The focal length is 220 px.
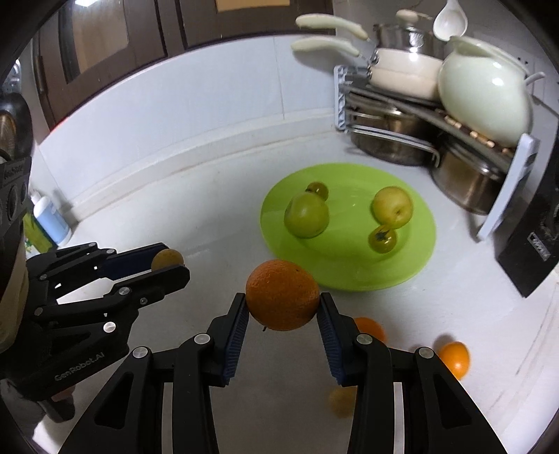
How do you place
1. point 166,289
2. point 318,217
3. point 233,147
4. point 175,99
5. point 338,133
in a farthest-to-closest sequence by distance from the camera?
point 338,133
point 233,147
point 175,99
point 318,217
point 166,289

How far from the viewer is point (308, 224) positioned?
218 mm

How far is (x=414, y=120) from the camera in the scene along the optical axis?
267mm

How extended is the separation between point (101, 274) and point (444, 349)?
274 millimetres

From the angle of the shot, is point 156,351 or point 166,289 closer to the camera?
point 166,289

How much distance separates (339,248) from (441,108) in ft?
0.93

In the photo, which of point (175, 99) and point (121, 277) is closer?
point (121, 277)

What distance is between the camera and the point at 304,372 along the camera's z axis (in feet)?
0.51

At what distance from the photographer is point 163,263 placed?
0.13 meters

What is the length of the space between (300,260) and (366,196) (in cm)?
14.8

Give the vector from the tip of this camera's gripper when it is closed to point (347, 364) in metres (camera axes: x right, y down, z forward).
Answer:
(0.022, 0.009, -0.062)

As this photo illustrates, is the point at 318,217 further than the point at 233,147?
No

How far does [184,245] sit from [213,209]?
7.4cm

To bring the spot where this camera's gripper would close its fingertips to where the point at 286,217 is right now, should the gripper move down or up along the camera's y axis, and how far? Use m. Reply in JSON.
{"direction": "up", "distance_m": 0.060}

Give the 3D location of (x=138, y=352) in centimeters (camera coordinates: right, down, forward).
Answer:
(-5.6, 4.4, 6.1)

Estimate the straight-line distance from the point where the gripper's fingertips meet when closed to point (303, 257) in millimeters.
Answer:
91

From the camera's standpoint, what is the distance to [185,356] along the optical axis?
64 mm

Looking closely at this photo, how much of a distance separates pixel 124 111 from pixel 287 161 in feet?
1.17

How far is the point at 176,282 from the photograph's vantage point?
0.13m

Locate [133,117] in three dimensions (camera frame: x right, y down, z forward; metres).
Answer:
(-0.299, -0.246, 0.302)

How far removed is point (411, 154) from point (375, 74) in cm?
16.0

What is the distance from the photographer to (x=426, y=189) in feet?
0.97

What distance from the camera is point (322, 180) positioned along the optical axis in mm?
308

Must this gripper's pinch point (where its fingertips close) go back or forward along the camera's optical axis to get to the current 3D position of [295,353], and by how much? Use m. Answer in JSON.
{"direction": "forward", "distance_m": 0.037}

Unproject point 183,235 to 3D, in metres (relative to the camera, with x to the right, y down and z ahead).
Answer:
(-0.138, -0.006, 0.278)

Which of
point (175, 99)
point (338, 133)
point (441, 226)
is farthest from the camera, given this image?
point (338, 133)

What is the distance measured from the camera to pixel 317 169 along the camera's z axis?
31.6 cm
